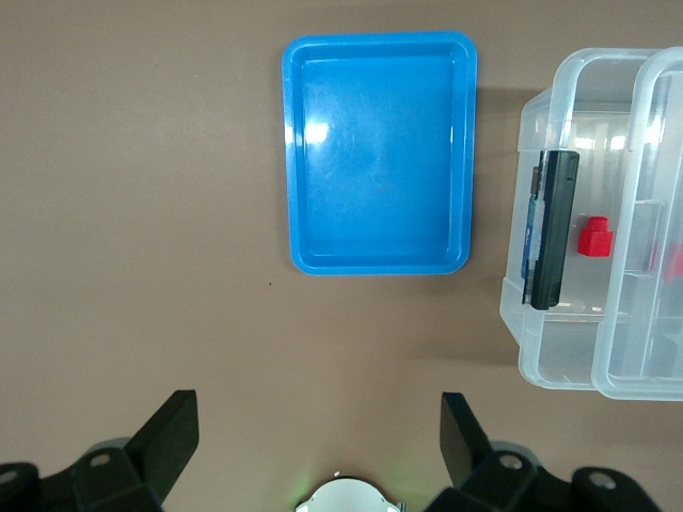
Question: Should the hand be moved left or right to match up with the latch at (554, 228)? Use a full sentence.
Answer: For alignment with the latch at (554, 228), the direction of travel is right.

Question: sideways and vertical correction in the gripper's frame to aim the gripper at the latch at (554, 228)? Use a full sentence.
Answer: It's 242 mm to the right and 72 mm up in the gripper's frame.

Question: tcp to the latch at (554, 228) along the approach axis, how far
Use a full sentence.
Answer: The gripper's remaining advance to be level with the latch at (554, 228) is 299 mm.

